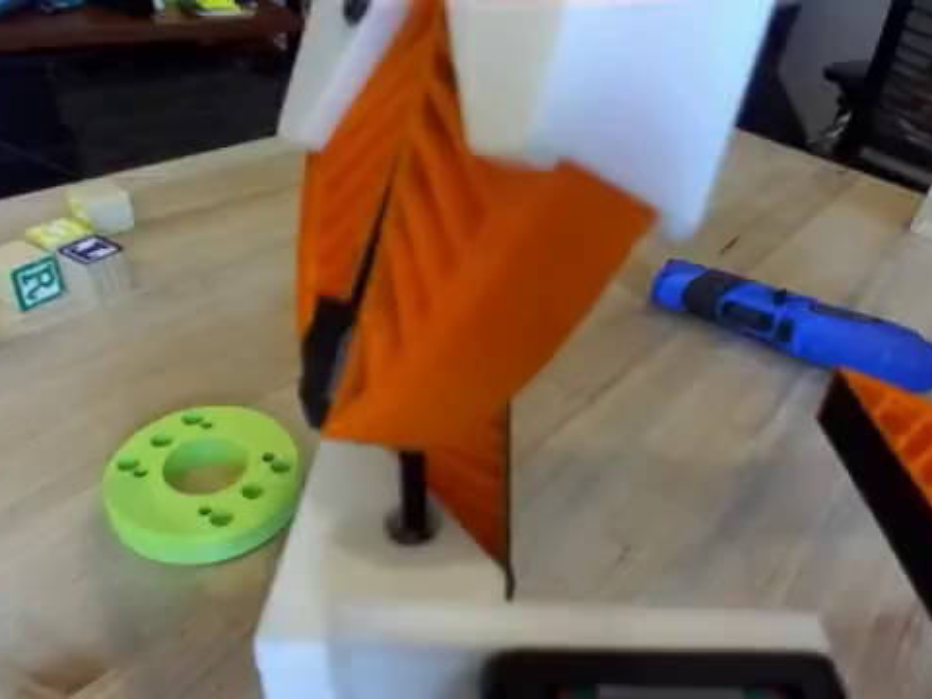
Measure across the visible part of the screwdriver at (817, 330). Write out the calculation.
Physical span ≈ 4.3 cm
Edges: (808, 362), (825, 305)
Span in pixels = sqrt((825 - 808)^2 + (362 - 305)^2) = 59 px
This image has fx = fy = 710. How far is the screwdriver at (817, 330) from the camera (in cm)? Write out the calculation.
Distance = focal length * physical span / span in pixels = 710 * 4.3 / 59 = 51.7 cm
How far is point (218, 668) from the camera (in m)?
0.29
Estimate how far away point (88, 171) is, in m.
2.44
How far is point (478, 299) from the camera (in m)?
0.09
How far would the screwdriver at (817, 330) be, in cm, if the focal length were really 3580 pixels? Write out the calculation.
Distance = focal length * physical span / span in pixels = 3580 * 4.3 / 59 = 260.9 cm
